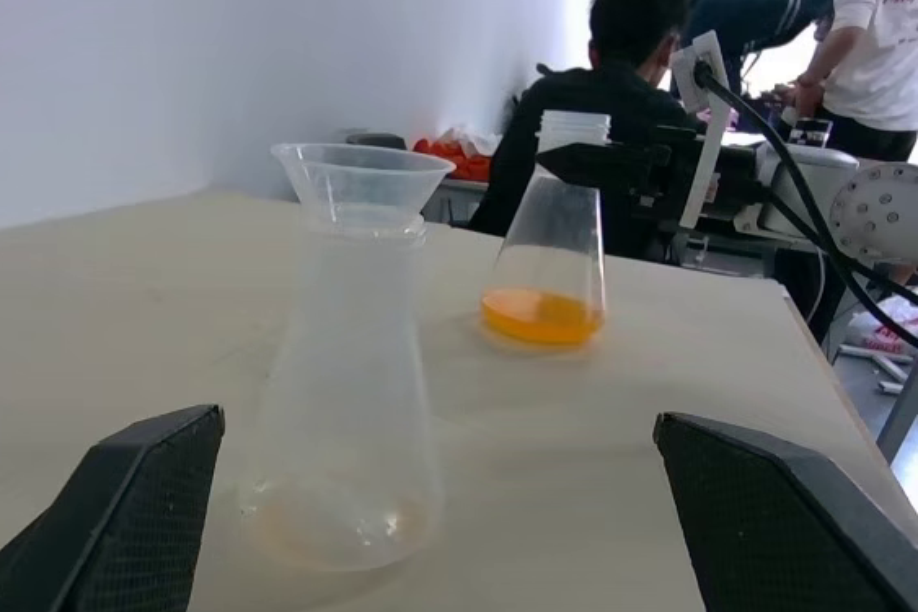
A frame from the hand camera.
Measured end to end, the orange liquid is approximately 0.080 m.
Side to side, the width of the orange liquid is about 0.036 m.
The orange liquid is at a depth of 0.431 m.
